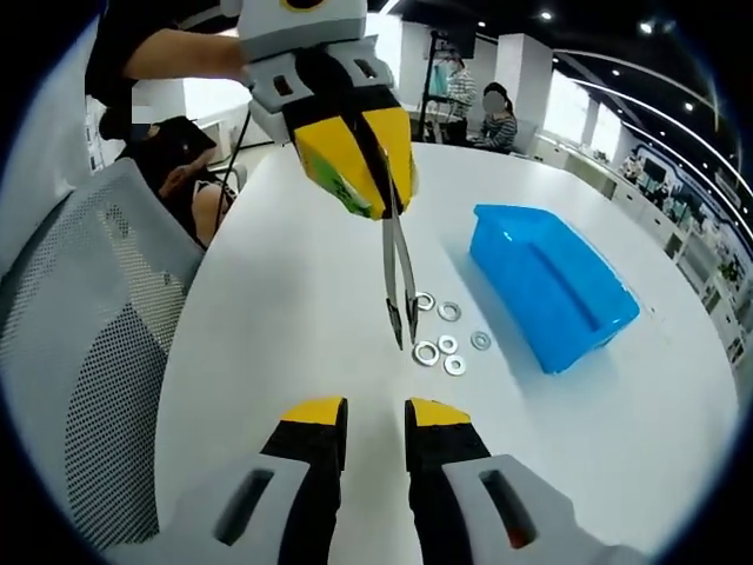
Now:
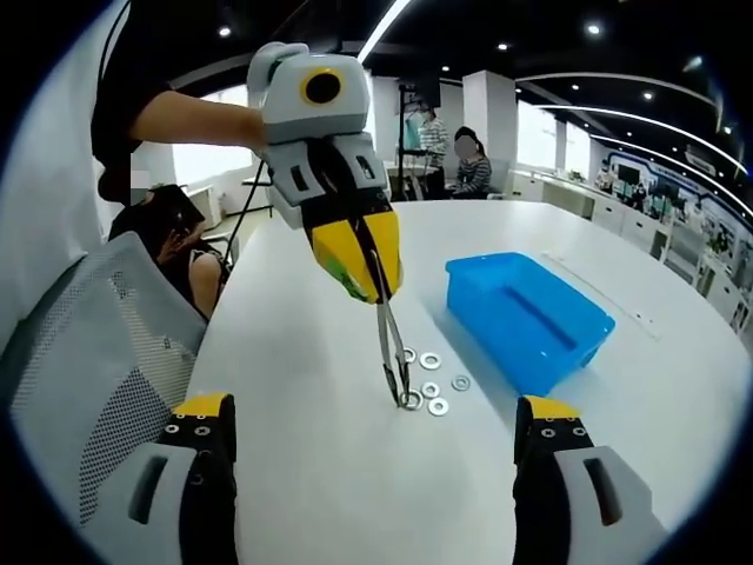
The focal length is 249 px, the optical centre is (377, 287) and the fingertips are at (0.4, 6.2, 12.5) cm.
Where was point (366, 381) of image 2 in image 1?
[371, 325]
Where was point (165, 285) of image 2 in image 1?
[163, 215]
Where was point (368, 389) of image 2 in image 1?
[374, 333]
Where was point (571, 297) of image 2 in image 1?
[599, 270]
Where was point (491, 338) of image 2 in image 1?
[515, 296]
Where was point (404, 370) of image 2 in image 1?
[412, 309]
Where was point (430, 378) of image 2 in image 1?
[448, 330]
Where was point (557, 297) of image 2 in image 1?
[585, 267]
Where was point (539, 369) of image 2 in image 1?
[562, 340]
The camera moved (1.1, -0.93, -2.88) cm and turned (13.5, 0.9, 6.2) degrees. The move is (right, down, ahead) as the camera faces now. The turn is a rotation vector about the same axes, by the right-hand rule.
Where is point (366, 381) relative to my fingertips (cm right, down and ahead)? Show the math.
Match in image 1: (371, 325)
Lens distortion: small
With the camera's turn undone = (371, 325) rotated by (-13.5, -0.9, -6.2) degrees = (374, 389)
Shift in x = 374 - 366 = 8 px, too small to triangulate
Estimated depth ≈ 19.4 cm
Right of the camera ≈ -0.9 cm
Down from the camera ≈ 7.8 cm
Offset = (right, down, depth) - fingertips = (-0.9, 7.8, 19.4) - (0.4, 6.2, 12.5) = (-1.3, 1.6, 6.9) cm
Between the fingers? no
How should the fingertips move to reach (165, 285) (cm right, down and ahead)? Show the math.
Match in image 1: (163, 215)
Lens distortion: too large to triangulate
Estimated depth ≈ 20.6 cm
Right of the camera ≈ -24.2 cm
Down from the camera ≈ -0.2 cm
Offset = (right, down, depth) - fingertips = (-24.2, -0.2, 20.6) - (0.4, 6.2, 12.5) = (-24.6, -6.4, 8.1) cm
Between the fingers? no
